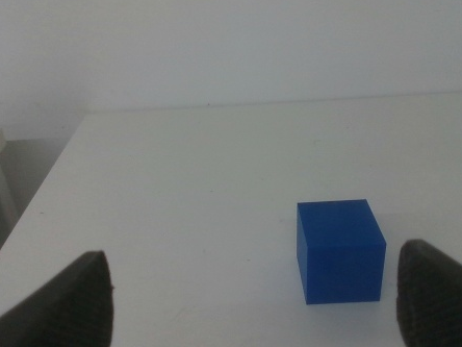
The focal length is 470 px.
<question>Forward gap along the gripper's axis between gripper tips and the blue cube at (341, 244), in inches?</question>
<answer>6.1</answer>
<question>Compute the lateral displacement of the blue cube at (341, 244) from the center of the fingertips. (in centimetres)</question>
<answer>right: 5.8</answer>
